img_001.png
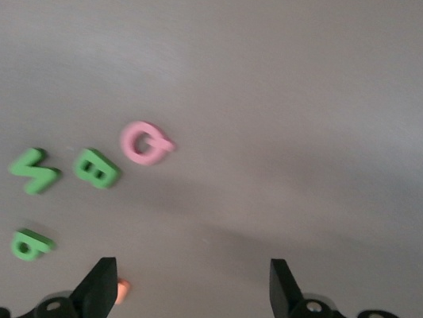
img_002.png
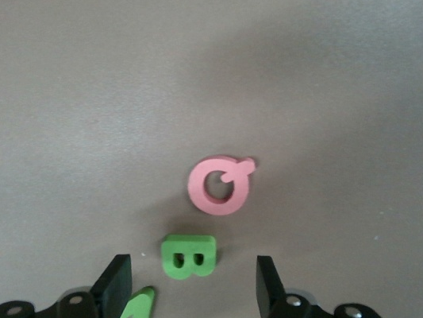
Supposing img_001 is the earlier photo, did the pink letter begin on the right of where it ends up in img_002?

no

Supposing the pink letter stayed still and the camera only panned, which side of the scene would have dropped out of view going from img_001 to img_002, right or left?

right

